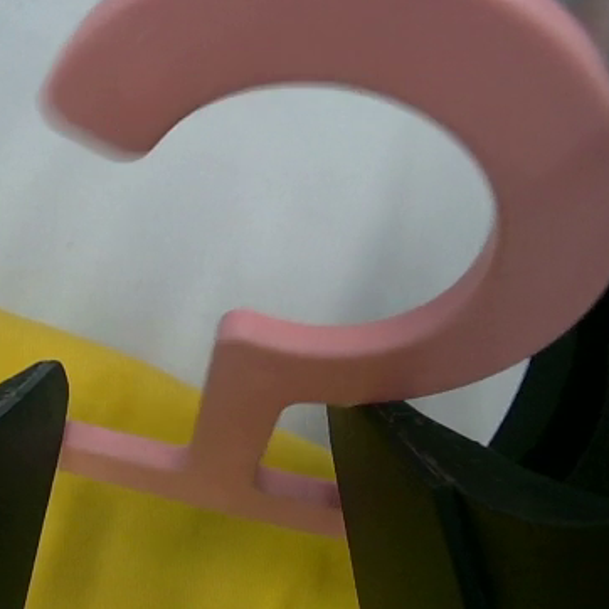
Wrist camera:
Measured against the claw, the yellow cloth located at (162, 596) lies left.
